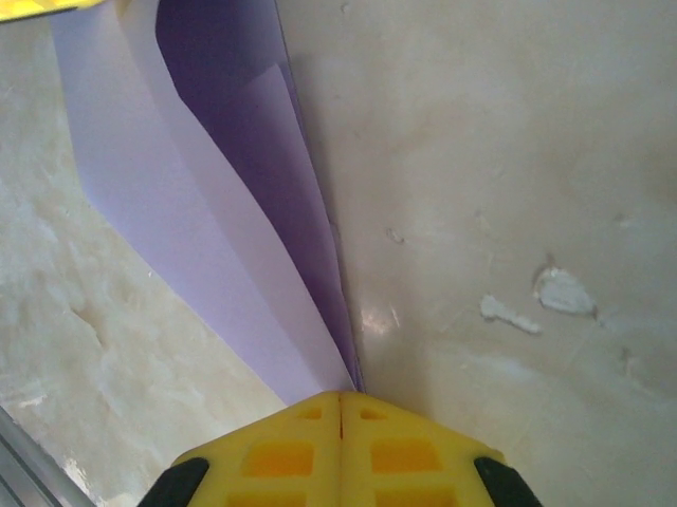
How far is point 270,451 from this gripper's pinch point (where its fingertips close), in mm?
25

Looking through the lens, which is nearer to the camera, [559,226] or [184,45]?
[559,226]

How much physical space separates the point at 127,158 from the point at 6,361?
15.7cm

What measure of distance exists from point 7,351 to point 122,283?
12.2cm

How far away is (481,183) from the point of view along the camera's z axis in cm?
7.3

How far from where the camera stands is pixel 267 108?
0.096 metres

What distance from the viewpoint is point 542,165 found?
0.067m

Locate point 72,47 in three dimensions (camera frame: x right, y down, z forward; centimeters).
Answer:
(-9.0, -7.2, 14.0)

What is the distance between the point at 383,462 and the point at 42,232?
0.170 m

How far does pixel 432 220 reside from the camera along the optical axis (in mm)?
79

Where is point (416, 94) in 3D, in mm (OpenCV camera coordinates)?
(14, -30, 77)

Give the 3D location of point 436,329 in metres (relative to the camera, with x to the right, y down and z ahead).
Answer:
(0.019, 0.014, 0.081)

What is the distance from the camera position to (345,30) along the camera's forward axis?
8.3 cm

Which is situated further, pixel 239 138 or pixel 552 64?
pixel 239 138

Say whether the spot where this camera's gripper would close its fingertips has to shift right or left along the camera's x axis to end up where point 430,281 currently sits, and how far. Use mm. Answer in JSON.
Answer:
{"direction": "right", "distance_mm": 17}

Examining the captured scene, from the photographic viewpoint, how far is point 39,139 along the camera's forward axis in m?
0.162

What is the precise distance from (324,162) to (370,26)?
28mm

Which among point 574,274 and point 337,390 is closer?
point 574,274

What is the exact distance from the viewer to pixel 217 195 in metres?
0.109

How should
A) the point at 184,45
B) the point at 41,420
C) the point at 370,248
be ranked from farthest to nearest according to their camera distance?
the point at 41,420
the point at 184,45
the point at 370,248

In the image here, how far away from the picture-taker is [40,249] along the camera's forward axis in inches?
6.83

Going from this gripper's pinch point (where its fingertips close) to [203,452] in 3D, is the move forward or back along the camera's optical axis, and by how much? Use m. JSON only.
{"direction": "back", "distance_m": 0.027}

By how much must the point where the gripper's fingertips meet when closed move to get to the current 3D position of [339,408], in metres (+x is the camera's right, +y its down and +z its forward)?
(-0.001, -0.006, -0.012)

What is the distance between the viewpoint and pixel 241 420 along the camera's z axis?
11.6 cm

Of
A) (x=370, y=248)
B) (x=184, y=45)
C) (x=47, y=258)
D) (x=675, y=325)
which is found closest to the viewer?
(x=675, y=325)

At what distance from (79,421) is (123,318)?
0.067 metres
